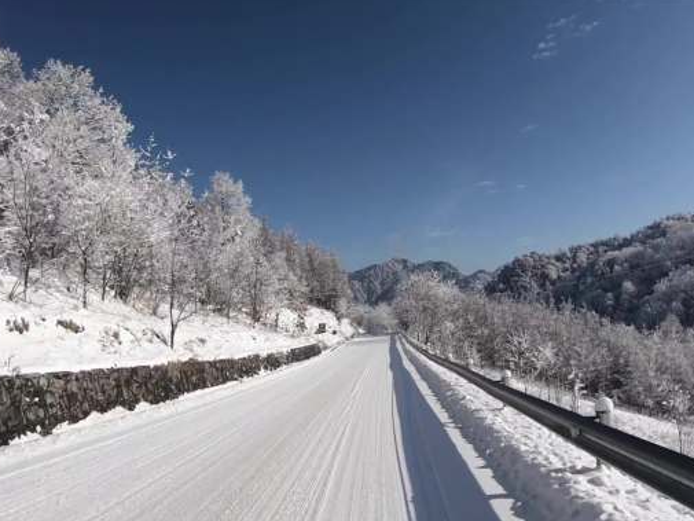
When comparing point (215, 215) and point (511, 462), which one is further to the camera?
point (215, 215)

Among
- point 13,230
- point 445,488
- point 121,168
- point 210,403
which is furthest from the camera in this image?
point 121,168

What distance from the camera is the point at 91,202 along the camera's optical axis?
91.8 feet

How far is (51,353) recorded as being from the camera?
48.9 feet

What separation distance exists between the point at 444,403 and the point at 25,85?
4003 centimetres

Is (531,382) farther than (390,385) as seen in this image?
Yes

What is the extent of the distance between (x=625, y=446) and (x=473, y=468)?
254 centimetres

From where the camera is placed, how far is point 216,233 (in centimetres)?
4254

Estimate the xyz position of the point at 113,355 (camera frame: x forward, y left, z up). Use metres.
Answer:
(17.43, 8.41, -3.41)

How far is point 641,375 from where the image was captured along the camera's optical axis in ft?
237

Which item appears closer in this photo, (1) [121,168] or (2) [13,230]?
(2) [13,230]

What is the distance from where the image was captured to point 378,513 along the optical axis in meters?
5.25

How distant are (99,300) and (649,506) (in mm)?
30054

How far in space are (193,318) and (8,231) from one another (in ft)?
55.9

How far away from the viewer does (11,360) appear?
13312 millimetres

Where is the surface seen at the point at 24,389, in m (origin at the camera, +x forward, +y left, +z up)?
(9.71, 6.49, -2.60)

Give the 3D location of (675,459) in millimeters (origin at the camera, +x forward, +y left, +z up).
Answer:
(4218, -2791, -1695)

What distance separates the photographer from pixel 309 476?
22.1 feet

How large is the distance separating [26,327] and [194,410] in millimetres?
6838

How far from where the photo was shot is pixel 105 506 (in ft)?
17.5

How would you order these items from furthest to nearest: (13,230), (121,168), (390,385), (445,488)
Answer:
(121,168), (13,230), (390,385), (445,488)

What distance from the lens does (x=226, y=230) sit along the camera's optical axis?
48.7m

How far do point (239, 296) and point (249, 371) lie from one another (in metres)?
30.1
